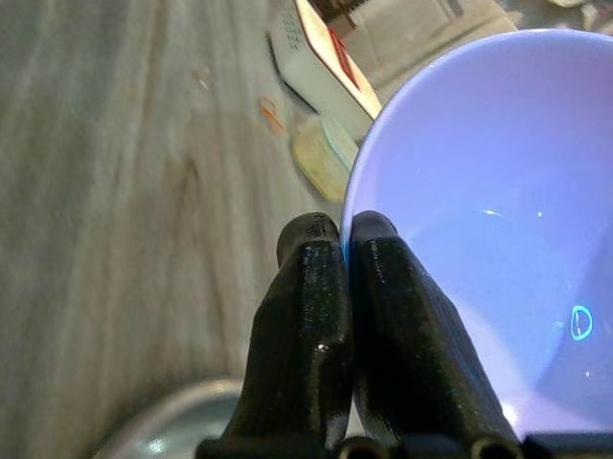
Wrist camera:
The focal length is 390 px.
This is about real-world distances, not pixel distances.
Input: Report the point-to-point distance between the spot at pixel [558, 391] and the spot at pixel [470, 92].
Output: 10.6 cm
Input: How far away from the viewer does the spot at pixel [145, 213] sit?
Output: 19.2 cm
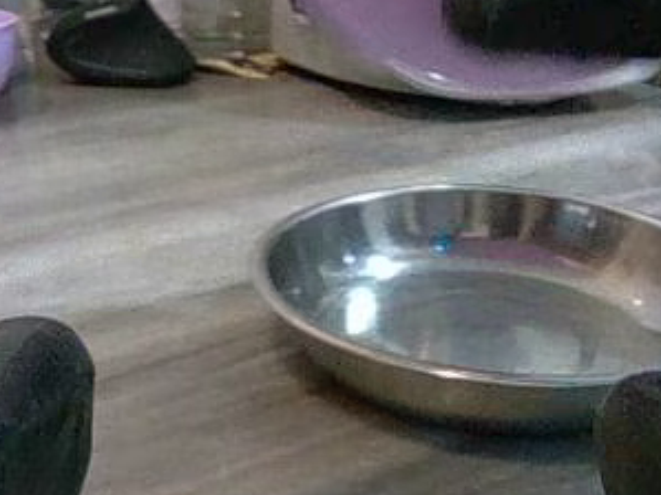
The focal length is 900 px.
Input: Report the point-to-point distance between the spot at pixel [507, 138] and the spot at pixel [569, 339].
Output: 28.4 cm
Input: How far away from the viewer does the spot at pixel [162, 208] sit?
Output: 42.8 cm
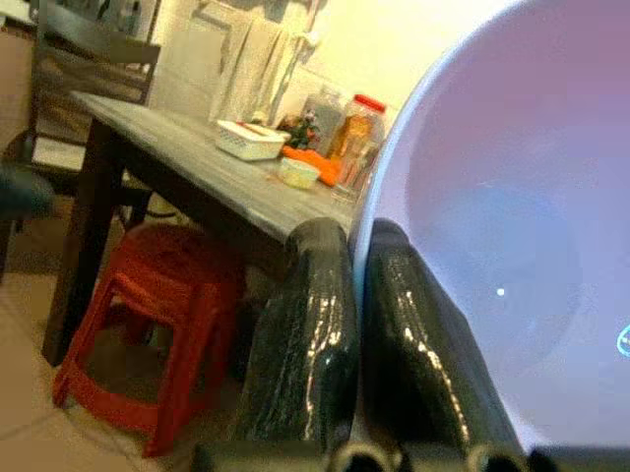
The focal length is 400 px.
Input: Report the point-to-point distance between the spot at pixel [68, 385] and the spot at pixel [531, 111].
Output: 115.4 cm
Input: How far away from the viewer does the spot at pixel [127, 427] sit?
Output: 92.1 cm
